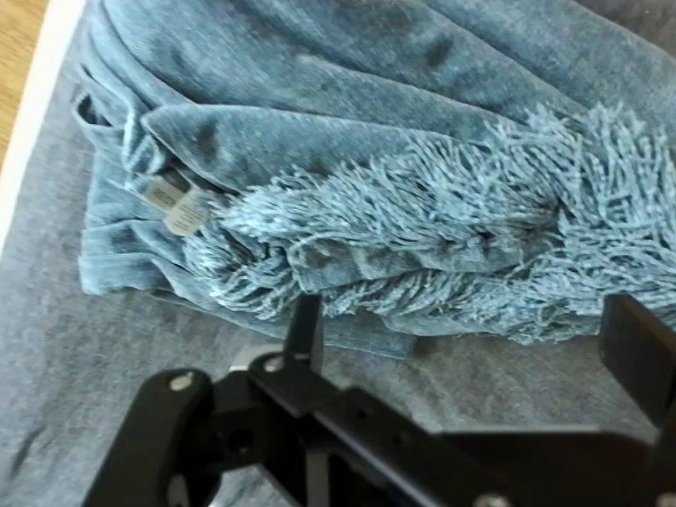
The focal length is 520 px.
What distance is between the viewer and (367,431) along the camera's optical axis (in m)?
0.086

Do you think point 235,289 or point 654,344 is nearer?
point 654,344

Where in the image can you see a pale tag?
(186,214)

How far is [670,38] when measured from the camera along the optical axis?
0.472m

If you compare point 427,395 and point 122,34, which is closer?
point 122,34

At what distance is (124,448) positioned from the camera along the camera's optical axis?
3.59 inches

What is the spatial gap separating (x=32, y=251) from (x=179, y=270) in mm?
198

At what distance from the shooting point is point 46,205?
59.3 centimetres

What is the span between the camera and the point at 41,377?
2.249 feet

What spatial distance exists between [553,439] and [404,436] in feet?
0.098

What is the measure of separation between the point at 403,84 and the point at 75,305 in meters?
0.461

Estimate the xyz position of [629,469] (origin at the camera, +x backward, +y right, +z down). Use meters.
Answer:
(-0.083, 0.049, 0.036)

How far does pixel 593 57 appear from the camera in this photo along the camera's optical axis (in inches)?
16.38

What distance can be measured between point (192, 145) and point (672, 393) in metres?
0.443

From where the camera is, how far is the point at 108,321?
25.06 inches

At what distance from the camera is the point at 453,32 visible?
0.420 metres

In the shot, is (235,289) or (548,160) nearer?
(548,160)

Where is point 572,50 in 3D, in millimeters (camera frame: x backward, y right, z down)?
(-415, 193, -167)
